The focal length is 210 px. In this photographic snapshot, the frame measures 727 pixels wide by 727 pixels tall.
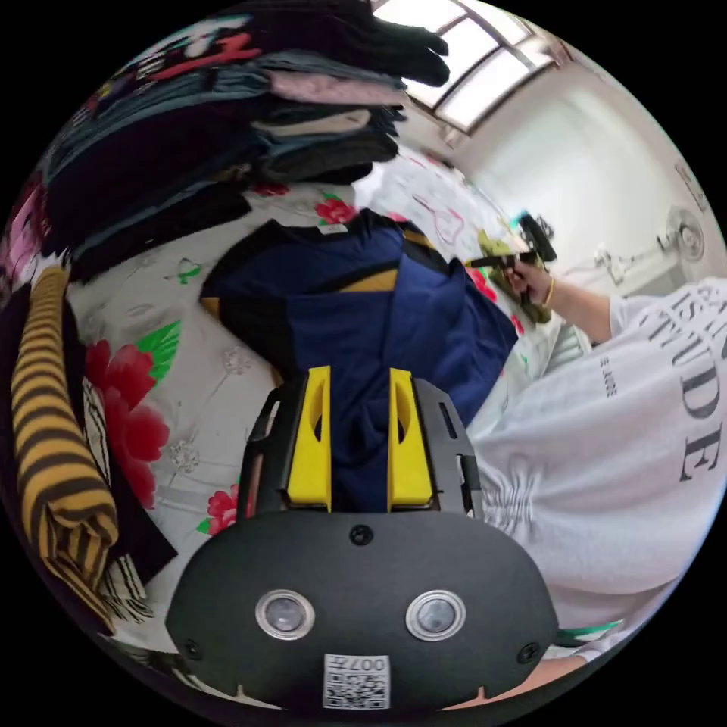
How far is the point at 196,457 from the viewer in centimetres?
15.9

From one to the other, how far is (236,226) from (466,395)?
1.551ft

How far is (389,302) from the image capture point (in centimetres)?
31.9

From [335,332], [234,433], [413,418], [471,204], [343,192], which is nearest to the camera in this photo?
[413,418]

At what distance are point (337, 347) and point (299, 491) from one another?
0.679ft

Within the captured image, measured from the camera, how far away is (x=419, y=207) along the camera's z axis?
57.0 cm

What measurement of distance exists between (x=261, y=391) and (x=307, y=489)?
175 mm

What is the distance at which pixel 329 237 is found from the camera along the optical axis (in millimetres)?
331

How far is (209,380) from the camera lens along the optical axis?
0.616ft

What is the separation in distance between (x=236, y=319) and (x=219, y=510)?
20.1cm

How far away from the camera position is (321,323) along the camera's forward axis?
0.838 ft

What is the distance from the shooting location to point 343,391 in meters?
0.241

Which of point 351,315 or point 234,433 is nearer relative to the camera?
point 234,433

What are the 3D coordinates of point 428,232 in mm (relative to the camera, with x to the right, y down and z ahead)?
(177, -384, 512)

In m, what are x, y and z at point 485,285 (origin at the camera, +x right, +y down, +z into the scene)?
(0.349, -0.243, 0.535)

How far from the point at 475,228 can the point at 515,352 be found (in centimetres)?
67.6

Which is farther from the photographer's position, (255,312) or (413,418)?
(255,312)

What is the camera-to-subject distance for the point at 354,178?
42.1cm

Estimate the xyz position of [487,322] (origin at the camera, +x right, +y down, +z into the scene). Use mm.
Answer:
(272, -102, 423)

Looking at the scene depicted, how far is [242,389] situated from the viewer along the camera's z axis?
0.661 feet

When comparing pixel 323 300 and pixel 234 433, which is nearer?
pixel 234 433

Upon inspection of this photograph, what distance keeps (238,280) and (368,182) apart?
0.565 m

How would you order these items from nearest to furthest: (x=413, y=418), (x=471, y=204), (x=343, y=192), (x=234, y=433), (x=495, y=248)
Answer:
(x=413, y=418), (x=234, y=433), (x=343, y=192), (x=495, y=248), (x=471, y=204)
